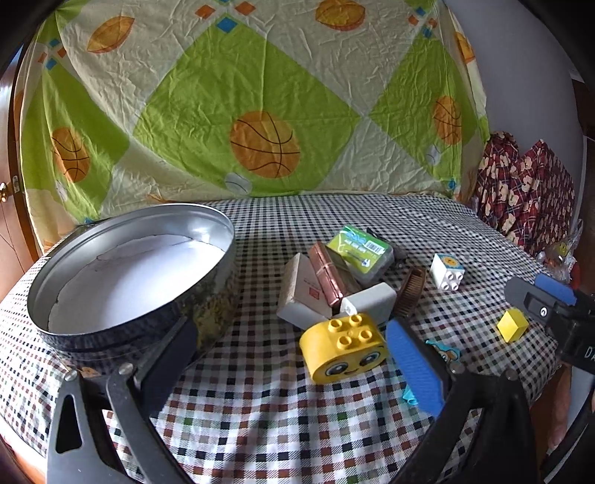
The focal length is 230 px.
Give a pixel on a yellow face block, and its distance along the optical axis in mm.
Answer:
(344, 346), 133 mm

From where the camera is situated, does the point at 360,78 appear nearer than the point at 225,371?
No

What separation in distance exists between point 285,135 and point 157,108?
296 millimetres

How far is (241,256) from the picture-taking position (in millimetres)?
308

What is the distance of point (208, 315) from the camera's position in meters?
0.17

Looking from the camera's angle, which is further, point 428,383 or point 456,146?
point 456,146

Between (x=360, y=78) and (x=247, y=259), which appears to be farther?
(x=360, y=78)

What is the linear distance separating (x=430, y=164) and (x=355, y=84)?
0.33m

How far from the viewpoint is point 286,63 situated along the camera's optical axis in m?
0.36

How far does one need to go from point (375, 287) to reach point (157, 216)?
0.32 meters

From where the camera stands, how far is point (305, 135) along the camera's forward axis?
0.46m

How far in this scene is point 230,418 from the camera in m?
0.12

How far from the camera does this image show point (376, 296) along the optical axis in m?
0.18

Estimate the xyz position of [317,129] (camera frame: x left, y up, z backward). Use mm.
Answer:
(-60, 284, -457)

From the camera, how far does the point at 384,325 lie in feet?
0.64

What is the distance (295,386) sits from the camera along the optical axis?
0.15 metres

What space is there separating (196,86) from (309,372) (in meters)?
0.52

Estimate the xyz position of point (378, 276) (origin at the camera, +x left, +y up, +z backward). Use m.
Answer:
(-0.098, -0.024, -0.241)
